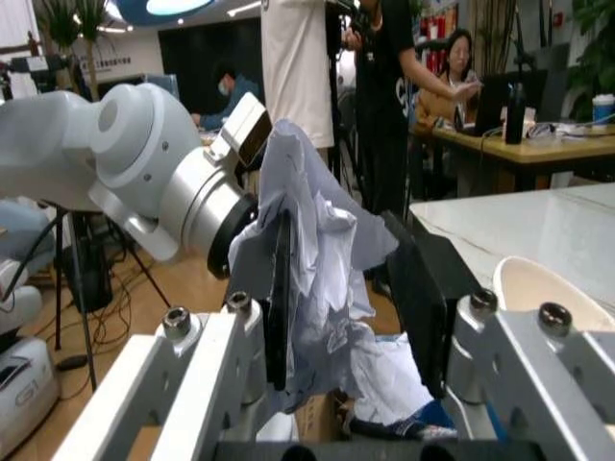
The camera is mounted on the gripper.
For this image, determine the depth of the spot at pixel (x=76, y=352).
5.5 feet
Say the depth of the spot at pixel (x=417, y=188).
7.9 feet
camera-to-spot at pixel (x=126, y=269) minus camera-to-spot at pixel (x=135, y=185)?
7.3 feet
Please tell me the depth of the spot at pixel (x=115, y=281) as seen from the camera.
7.6 feet
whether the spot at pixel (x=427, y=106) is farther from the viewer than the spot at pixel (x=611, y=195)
yep
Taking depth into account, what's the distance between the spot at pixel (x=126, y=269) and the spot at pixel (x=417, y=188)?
7.8 feet
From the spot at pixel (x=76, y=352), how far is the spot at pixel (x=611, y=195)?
7.5 feet
